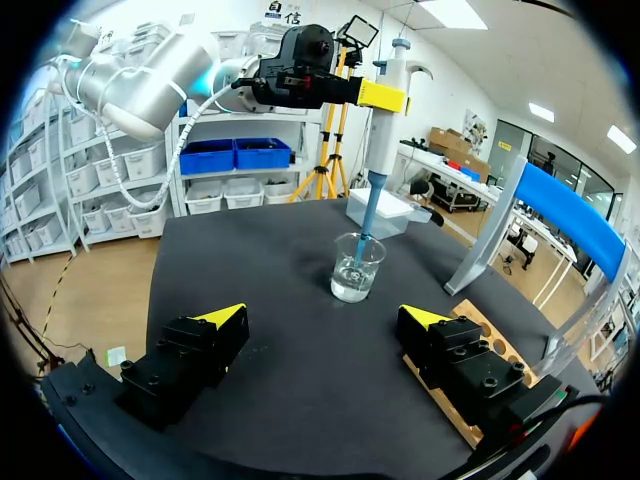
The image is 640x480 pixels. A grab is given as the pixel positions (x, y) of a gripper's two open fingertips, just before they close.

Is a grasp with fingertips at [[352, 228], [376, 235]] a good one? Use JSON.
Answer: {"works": true}

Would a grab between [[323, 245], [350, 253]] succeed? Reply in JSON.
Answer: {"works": false, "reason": "finger_hits_object"}

